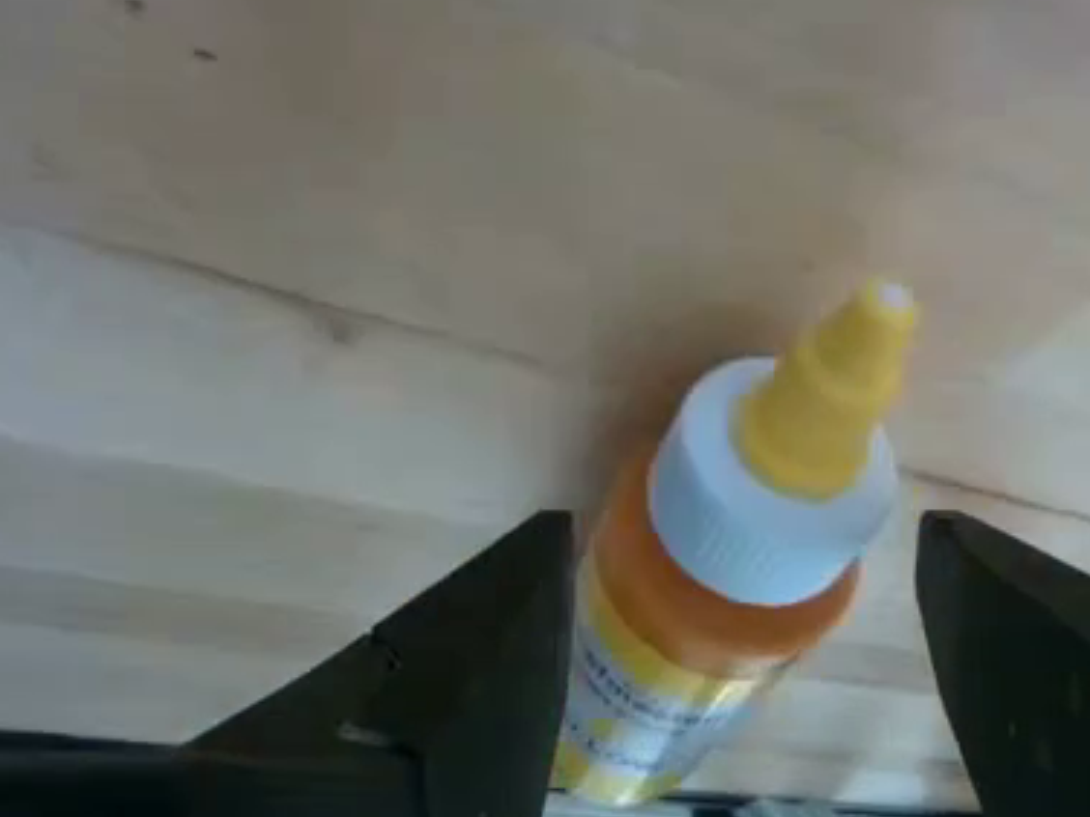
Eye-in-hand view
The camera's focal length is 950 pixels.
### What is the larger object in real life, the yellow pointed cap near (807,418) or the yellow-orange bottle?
yellow-orange bottle

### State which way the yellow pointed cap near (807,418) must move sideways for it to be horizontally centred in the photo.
left

